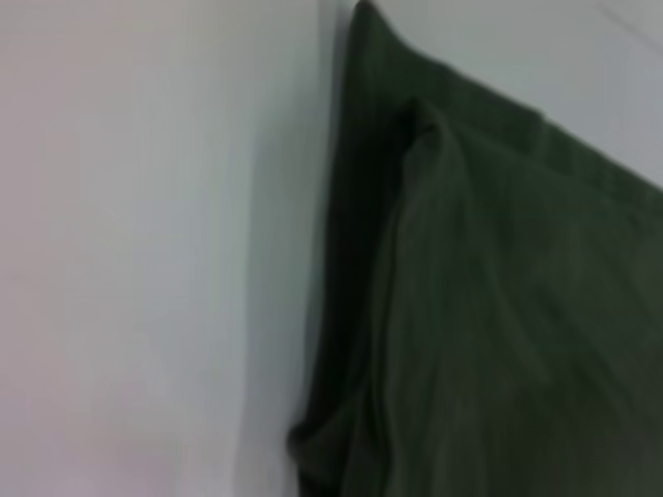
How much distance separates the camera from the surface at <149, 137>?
21.9 cm.

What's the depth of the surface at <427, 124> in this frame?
Estimated at 29.0 cm.

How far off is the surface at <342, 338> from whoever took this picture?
Looks like 24.9 cm.

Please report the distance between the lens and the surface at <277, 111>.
It's 25.5 cm away.

